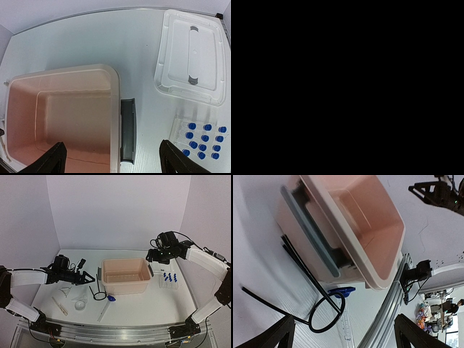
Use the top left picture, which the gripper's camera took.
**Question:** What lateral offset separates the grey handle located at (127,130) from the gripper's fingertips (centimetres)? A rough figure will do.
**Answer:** right: 2 cm

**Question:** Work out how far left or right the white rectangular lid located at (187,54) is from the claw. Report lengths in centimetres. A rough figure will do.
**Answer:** right: 22 cm

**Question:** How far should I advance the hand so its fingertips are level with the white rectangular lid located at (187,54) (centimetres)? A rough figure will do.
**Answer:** 25 cm

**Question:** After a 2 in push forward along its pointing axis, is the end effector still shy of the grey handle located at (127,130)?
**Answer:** yep

